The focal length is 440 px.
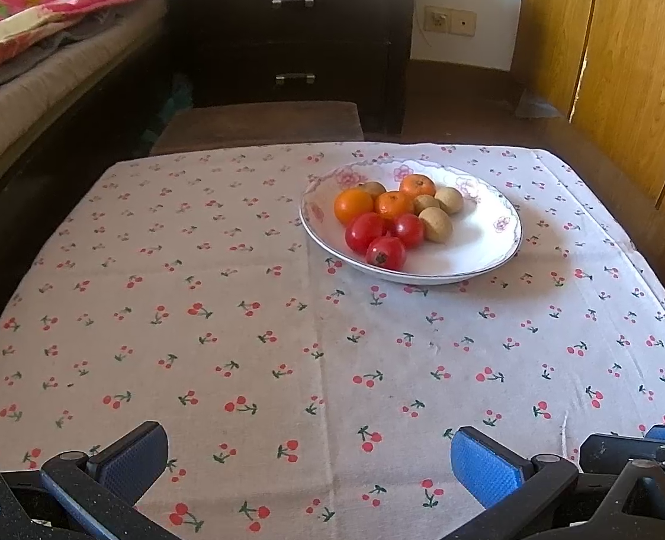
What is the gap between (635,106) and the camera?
78.0cm

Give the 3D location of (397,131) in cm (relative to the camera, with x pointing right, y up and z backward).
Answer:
(17.4, 37.7, -115.1)

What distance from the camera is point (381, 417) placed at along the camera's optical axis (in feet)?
0.831

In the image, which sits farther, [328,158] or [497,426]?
[328,158]

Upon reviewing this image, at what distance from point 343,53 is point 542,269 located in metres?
0.842

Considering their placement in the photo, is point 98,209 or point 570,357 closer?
point 570,357

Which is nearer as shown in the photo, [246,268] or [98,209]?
[246,268]

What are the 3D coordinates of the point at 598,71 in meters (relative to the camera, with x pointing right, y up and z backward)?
(0.666, 0.522, -0.890)

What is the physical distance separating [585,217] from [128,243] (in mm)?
465

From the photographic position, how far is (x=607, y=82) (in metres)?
0.864

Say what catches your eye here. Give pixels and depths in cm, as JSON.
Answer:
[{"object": "low wooden stool", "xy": [254, 122], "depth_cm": 59.7}, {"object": "white flower-rimmed plate", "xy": [476, 245], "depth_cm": 37.0}, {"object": "cherry-print cloth", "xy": [225, 313], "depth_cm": 31.6}]

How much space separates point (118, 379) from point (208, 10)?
37.33 inches

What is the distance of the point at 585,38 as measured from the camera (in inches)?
36.01

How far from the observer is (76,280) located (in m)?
0.335

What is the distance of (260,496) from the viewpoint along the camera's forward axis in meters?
0.212

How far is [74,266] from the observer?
0.350 metres

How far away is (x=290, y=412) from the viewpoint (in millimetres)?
254

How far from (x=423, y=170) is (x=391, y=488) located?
1.030 feet
